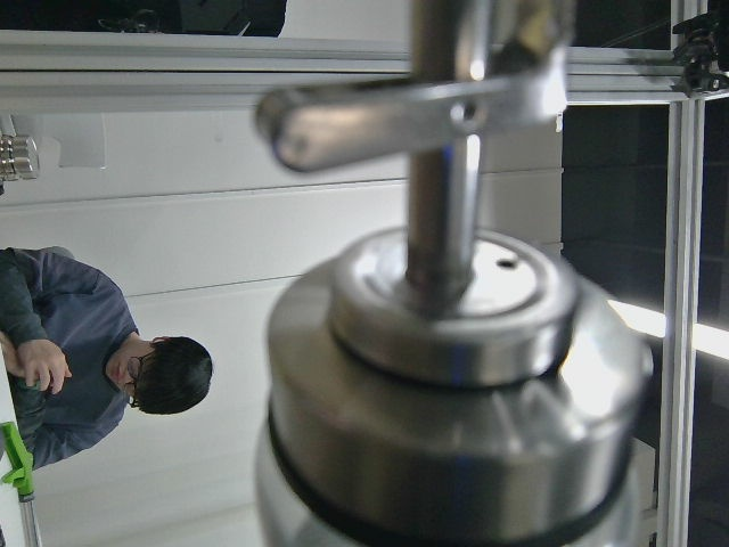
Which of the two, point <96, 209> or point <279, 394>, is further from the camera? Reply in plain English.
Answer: Looks like point <96, 209>.
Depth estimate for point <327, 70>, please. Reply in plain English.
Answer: Approximately 511 mm.
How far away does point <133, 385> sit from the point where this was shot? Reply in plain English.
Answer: 1318 mm from the camera.
